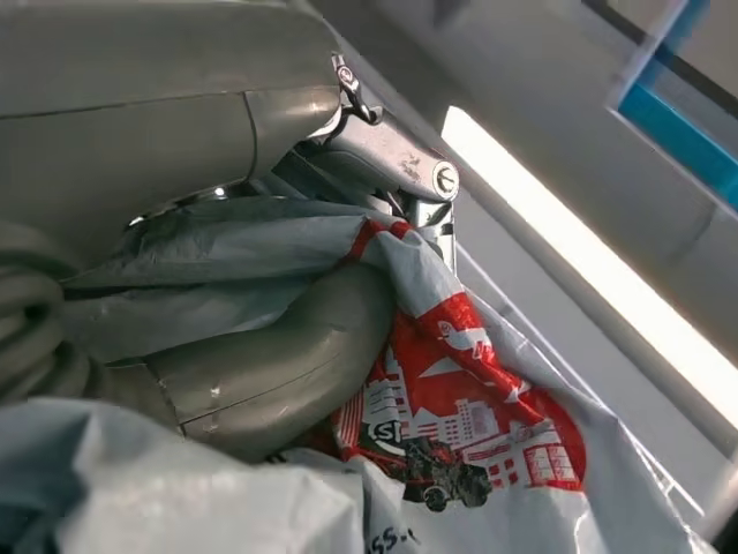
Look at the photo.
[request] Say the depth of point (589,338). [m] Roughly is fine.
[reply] That's 2.7 metres.
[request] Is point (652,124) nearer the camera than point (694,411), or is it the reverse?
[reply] point (652,124)
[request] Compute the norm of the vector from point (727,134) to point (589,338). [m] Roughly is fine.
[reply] approx 1.4 metres
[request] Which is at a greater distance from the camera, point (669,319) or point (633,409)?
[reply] point (633,409)
